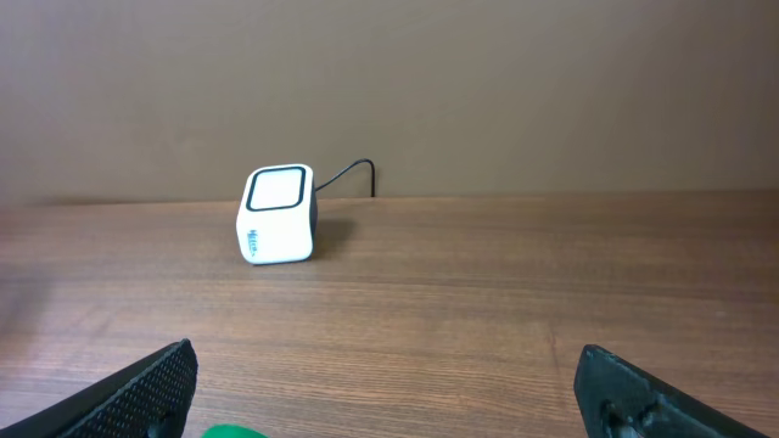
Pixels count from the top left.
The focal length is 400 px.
Input: What is the lateral distance, with direction, from the gripper tips to the small white barcode scanner?
Output: Left: 13.3 centimetres.
Input: By how much should the gripper move forward to bring its tips level with the small white barcode scanner?
Output: 35.9 centimetres.
